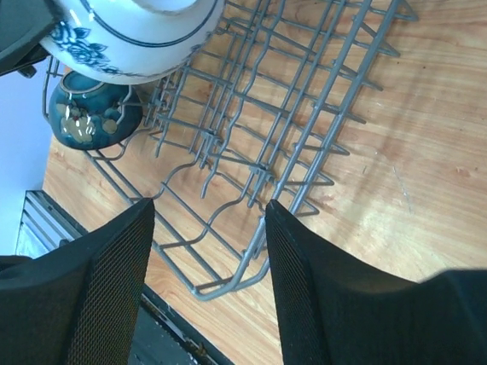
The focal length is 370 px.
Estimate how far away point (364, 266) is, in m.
0.080
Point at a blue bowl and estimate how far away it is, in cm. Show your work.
Location: (87, 100)
Endpoints: (50, 103), (137, 127)
Span in pixels = √((137 − 50)² + (127 − 103)²) = 90 px
Physical span ≈ 10.9 cm
Depth = focal length × physical span / span in pixels = 370 × 10.9 / 90 = 44.8 cm
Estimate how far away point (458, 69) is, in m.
0.266
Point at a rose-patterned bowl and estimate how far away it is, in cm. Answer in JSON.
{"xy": [142, 2], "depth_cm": 15.4}
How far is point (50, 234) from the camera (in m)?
0.708
